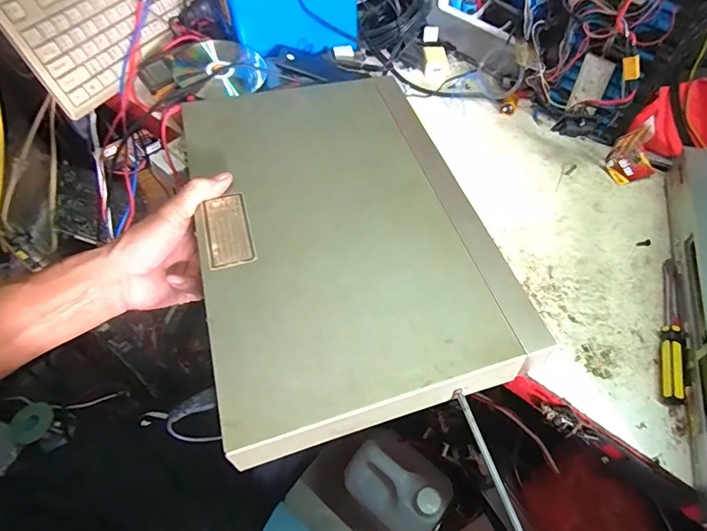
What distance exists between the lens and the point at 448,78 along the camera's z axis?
26.18 inches

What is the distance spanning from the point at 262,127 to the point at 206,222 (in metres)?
0.149

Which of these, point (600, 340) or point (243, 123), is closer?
point (600, 340)

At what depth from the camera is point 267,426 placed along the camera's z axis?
0.315 meters

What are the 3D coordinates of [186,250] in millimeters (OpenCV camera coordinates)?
(-172, -15, 471)

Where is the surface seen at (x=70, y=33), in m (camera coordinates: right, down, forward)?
(-0.347, -0.287, 0.576)

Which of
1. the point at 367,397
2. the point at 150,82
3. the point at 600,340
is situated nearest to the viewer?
the point at 367,397

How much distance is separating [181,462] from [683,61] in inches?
29.49

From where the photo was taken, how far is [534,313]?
0.365 meters

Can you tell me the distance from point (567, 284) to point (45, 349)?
506 mm

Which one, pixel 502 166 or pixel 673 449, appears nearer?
pixel 673 449

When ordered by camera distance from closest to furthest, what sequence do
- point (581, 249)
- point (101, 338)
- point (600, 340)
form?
point (600, 340) < point (581, 249) < point (101, 338)

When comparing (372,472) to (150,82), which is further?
(372,472)

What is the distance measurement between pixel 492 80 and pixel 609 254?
327 millimetres

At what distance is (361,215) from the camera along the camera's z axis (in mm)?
436

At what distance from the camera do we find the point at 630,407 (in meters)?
0.364

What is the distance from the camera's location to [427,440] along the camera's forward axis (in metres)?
0.744

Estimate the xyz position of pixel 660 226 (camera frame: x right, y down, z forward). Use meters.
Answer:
(0.365, -0.047, 0.482)

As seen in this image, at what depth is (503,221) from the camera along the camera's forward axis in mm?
498

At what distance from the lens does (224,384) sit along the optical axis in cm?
33.5

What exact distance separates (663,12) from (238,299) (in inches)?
20.49

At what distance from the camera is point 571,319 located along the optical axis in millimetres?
417

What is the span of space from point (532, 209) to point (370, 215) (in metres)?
0.212
